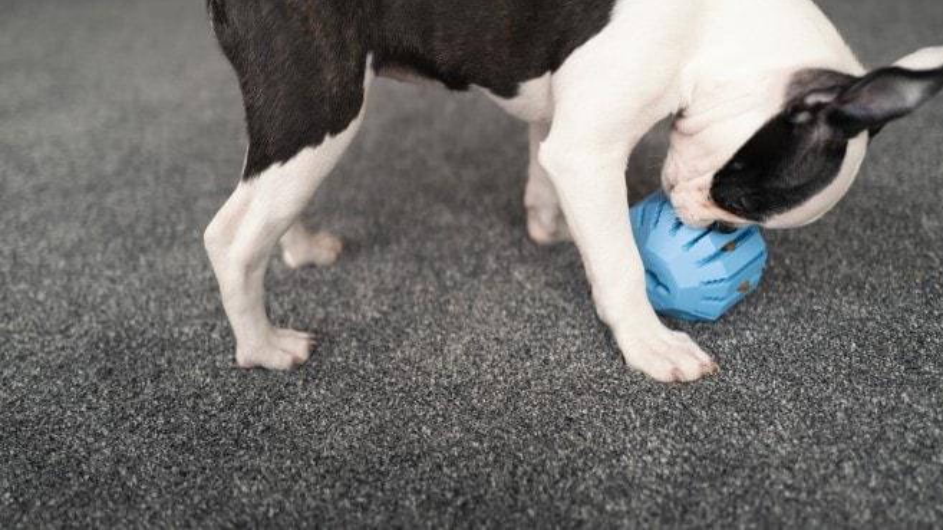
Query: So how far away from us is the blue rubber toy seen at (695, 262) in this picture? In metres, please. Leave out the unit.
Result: 0.758
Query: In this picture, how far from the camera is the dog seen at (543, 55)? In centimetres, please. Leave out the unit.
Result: 75.1
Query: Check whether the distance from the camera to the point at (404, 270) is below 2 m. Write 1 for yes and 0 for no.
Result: 1
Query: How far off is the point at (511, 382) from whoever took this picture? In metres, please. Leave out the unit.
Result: 0.721
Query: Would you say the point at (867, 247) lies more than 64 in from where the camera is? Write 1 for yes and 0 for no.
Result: 0
